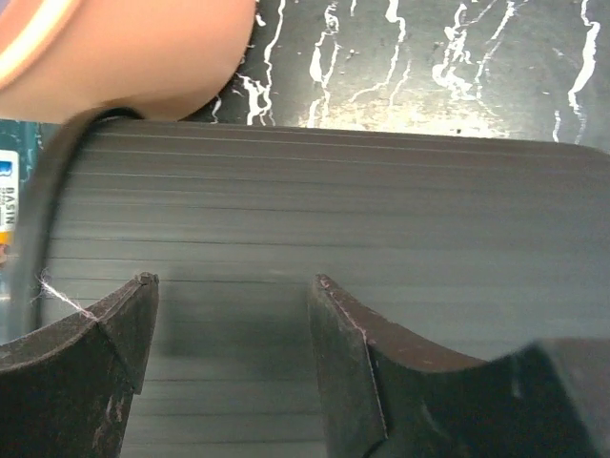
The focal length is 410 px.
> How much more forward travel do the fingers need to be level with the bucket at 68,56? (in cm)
Close to 9.5 centimeters.
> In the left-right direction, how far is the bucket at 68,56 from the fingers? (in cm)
7.2 centimeters left or so.
